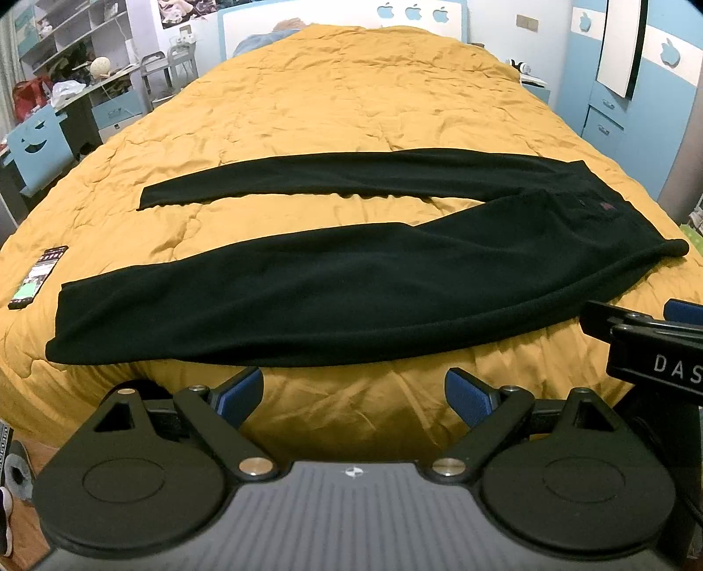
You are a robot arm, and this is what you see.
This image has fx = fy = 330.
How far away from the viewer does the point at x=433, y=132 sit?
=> Its depth is about 0.602 meters.
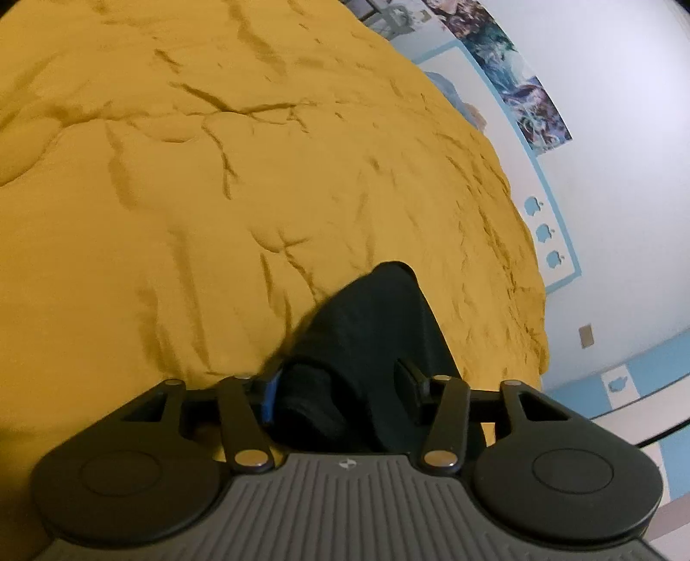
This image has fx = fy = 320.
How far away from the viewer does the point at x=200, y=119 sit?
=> Its depth is about 0.150 meters.
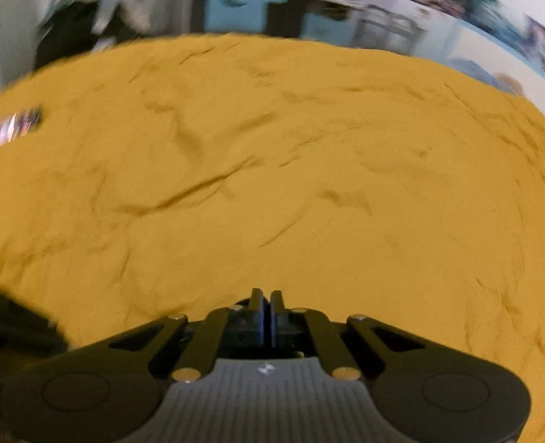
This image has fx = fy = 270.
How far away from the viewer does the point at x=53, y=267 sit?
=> Its depth is about 0.169 meters.
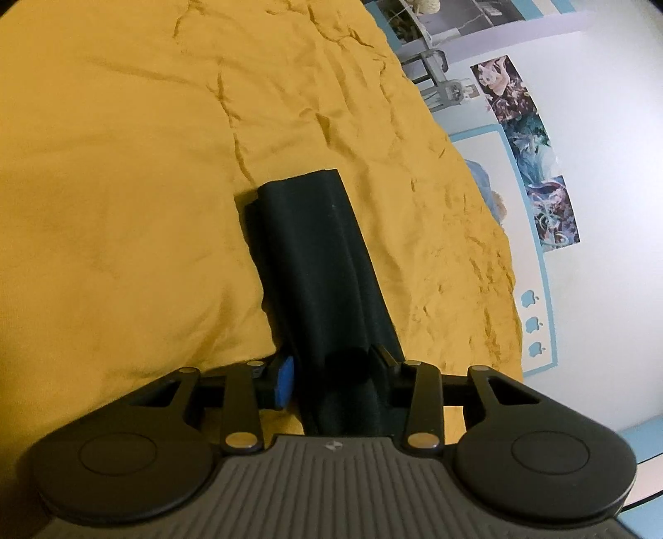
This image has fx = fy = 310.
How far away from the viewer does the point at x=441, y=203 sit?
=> Its depth is about 0.654 meters.
